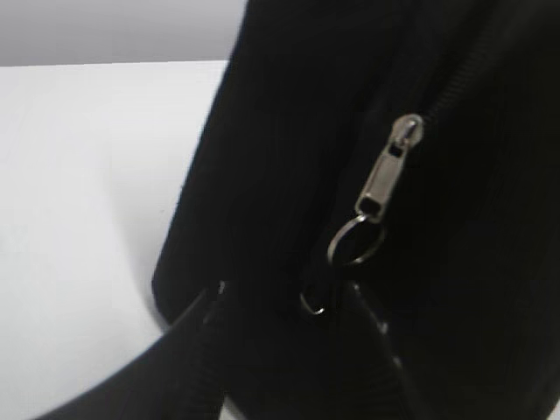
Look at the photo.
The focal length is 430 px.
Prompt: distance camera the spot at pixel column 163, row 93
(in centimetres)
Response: About 40.9 centimetres.

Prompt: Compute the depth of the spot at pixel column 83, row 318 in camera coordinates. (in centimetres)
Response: About 20.9 centimetres.

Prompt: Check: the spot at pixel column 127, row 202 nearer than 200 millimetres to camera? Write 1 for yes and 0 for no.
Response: 0

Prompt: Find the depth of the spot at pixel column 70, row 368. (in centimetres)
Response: About 18.8 centimetres.

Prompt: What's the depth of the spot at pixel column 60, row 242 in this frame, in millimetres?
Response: About 240 millimetres.

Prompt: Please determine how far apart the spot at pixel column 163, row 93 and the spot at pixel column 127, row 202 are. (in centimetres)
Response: About 16.7 centimetres.

